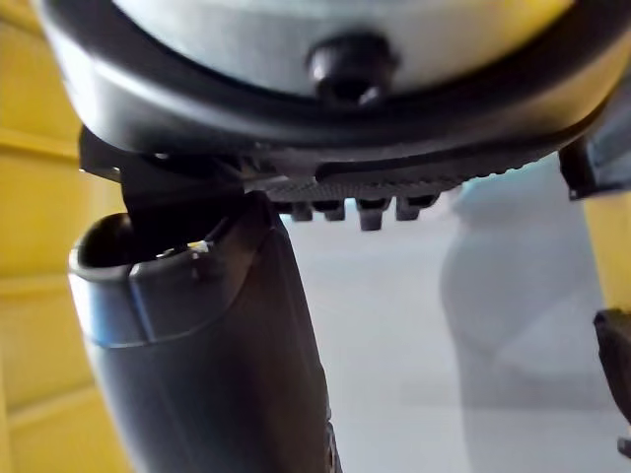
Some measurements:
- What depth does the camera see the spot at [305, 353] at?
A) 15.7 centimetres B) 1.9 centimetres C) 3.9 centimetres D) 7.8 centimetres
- D
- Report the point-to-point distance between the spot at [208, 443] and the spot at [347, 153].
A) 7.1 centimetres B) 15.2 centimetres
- A
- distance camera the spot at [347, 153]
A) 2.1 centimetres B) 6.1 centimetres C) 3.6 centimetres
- B
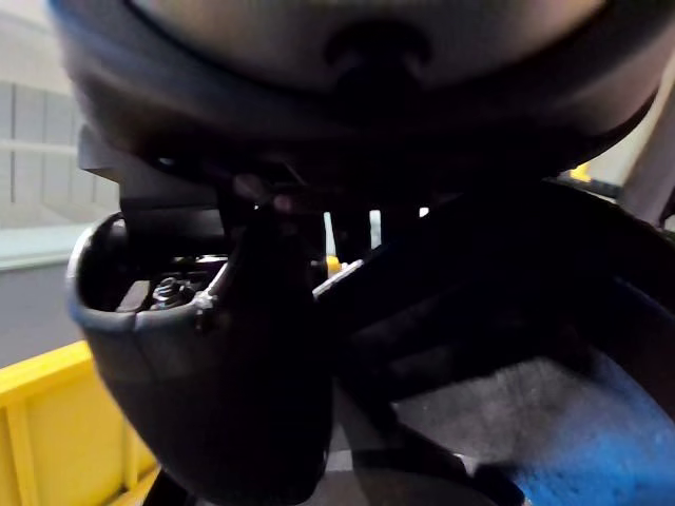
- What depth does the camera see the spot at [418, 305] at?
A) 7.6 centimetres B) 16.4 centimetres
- A
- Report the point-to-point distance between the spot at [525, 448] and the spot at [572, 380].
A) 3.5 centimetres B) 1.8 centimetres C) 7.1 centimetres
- B
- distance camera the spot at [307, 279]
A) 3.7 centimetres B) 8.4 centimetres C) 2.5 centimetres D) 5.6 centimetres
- B
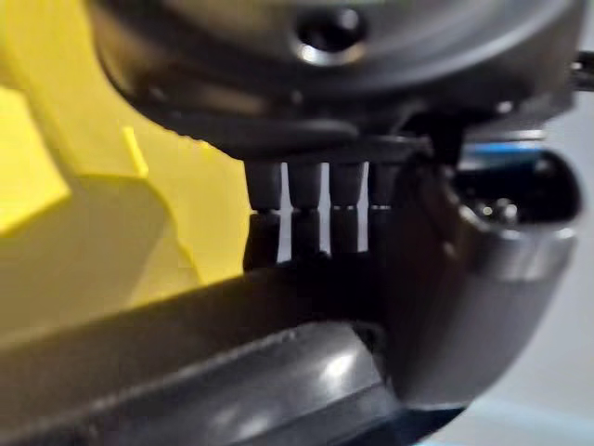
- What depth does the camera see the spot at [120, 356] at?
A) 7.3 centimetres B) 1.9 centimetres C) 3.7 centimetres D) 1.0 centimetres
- A
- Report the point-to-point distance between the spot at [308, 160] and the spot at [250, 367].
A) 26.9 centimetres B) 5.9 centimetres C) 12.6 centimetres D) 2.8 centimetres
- B
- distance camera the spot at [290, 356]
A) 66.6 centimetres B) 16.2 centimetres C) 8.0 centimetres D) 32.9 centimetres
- C
